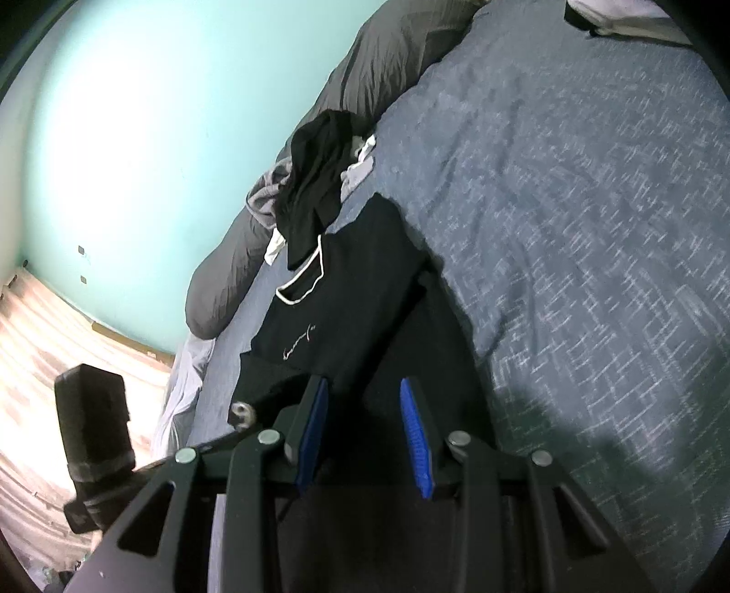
Query: How far is the spot at (x=225, y=141) from where the picture was taken?
Result: 90.4 cm
Query: how far the spot at (x=335, y=309) from the spot at (x=221, y=236)
Result: 117.1 cm
Query: What's the 3D distance the spot at (x=213, y=145) to the spot at (x=284, y=143)?
Result: 32.2 cm
Query: Depth to the spot at (x=213, y=145), please.
Result: 90.6 cm
Query: Guess how far the spot at (x=392, y=148) is from the lens.
Result: 49.9 cm
Query: depth of the spot at (x=221, y=236)
Result: 122.7 cm
